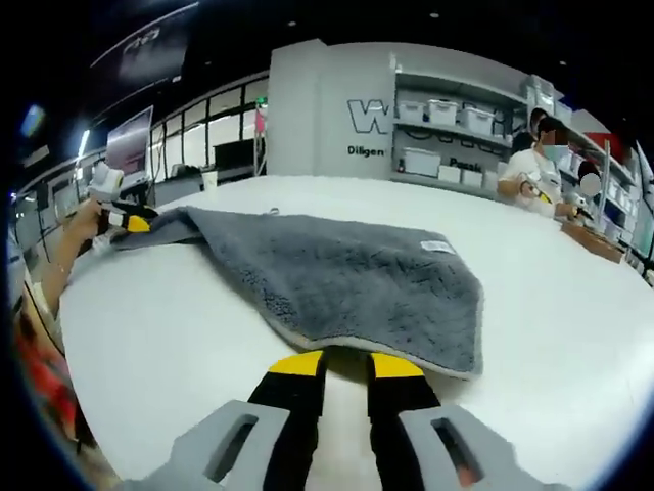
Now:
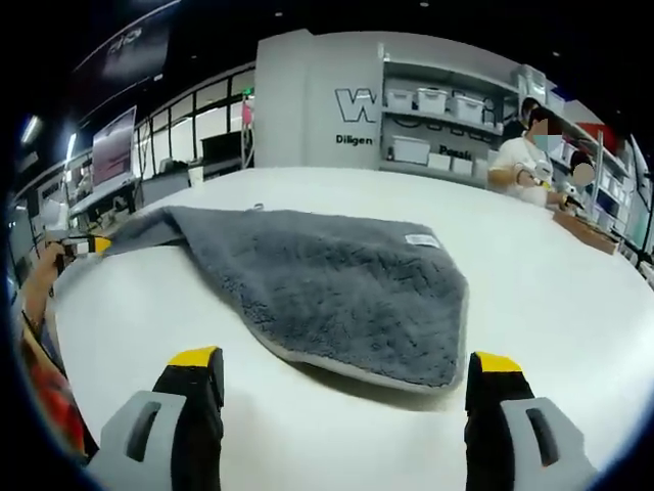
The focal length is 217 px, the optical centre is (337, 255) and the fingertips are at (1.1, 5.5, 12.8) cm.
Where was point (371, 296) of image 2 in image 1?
[390, 296]
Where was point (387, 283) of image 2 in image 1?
[405, 285]
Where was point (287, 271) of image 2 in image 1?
[307, 272]
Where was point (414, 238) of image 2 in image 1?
[429, 245]
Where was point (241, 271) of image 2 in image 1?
[261, 268]
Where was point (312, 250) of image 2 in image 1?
[331, 252]
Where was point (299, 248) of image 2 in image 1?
[319, 249]
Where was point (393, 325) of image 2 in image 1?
[412, 324]
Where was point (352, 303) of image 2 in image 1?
[371, 302]
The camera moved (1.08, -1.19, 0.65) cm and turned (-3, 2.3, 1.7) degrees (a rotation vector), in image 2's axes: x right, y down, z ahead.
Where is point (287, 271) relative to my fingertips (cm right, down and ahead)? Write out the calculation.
Match in image 1: (307, 272)
Lens distortion: small
Without the rotation = (307, 272) rotated by (3, -2.3, -1.7) degrees = (299, 262)
Disparity in x = 299 - 287 = 12 px
Pixels from centre = 299 - 337 = -38 px
Depth = (focal length * move right - pixels from centre * move ahead) / disparity = (217 * 1.08 - (-38) * 0.65) / 12 = (234.36 - (-24.7)) / 12 = 259.06 / 12 = 21.6 cm
Right of the camera: about -5.1 cm
Down from the camera: about 1.7 cm
Offset = (right, down, depth) - fingertips = (-5.1, 1.7, 21.6) - (1.1, 5.5, 12.8) = (-6.2, -3.8, 8.8) cm
Between the fingers? no
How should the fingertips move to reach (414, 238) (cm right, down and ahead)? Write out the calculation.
Match in image 1: (429, 245)
Lens distortion: small
Without the rotation = (429, 245) rotated by (3, -2.3, -1.7) degrees = (419, 231)
Disparity in y = 231 - 238 = -7 px, too small to triangulate
Depth: about 30.5 cm
Right of the camera: about 11.3 cm
Down from the camera: about -2.4 cm
Offset = (right, down, depth) - fingertips = (11.3, -2.4, 30.5) - (1.1, 5.5, 12.8) = (10.2, -7.9, 17.7) cm
Between the fingers? no
